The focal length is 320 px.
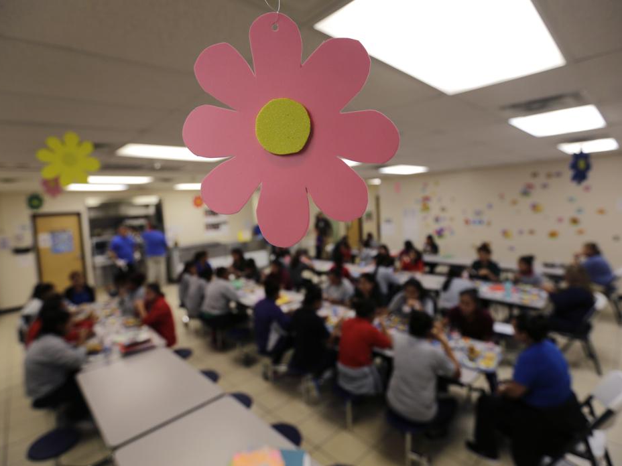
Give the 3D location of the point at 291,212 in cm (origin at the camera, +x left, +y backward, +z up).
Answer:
(4, -68, 4)

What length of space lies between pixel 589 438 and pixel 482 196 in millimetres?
6169

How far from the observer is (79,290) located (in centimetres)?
479

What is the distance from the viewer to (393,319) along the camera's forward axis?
3585 mm

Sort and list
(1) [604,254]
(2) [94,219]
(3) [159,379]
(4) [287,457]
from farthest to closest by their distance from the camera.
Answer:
(2) [94,219] → (1) [604,254] → (3) [159,379] → (4) [287,457]

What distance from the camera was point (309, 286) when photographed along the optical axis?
3760 mm

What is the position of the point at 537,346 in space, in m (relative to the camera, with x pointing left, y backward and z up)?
(-1.60, -2.31, -0.81)

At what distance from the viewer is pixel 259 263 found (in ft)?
32.0

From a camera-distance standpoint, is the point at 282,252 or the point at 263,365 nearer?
the point at 263,365

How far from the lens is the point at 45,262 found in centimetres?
746

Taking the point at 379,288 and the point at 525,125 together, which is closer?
the point at 525,125

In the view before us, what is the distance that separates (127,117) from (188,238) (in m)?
7.47

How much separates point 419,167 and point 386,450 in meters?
5.54

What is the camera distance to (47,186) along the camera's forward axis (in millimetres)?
3063

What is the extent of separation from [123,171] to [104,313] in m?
2.16

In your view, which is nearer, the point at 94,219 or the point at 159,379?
the point at 159,379

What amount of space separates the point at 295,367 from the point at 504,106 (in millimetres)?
2923

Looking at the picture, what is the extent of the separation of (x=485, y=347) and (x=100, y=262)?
8700 mm

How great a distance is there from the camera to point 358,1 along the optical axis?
1.14 metres

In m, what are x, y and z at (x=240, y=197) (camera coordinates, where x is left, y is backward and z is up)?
(0.16, -0.73, 0.08)

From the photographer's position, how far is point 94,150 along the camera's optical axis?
11.0 feet

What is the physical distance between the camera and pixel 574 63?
172 centimetres

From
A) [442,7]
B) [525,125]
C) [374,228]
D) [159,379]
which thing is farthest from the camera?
[374,228]
